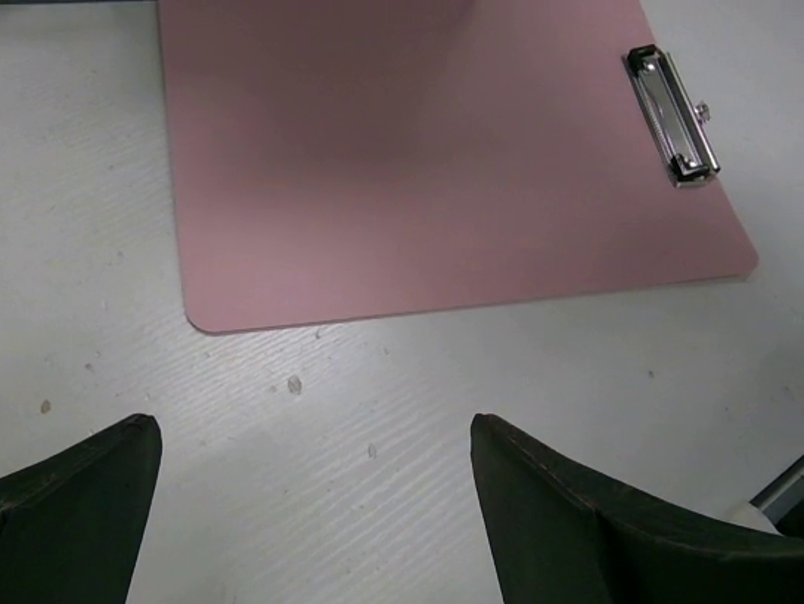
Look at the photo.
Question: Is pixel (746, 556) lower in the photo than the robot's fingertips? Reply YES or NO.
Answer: YES.

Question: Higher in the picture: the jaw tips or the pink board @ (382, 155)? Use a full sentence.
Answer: The pink board @ (382, 155) is higher in the picture.

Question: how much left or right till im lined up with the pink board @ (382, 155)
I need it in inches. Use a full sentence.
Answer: The lateral shift required before the jaws line up with the pink board @ (382, 155) is 1.3 in right.

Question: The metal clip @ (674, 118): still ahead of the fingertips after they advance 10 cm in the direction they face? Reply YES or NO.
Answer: YES.

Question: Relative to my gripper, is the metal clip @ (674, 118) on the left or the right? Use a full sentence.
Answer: The lateral correction needed for the metal clip @ (674, 118) is to the right.

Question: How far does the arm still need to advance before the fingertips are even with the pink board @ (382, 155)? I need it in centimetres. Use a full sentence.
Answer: Counting only the direction the gripper points, the pink board @ (382, 155) is ahead of the jaw tips by 20.4 cm.

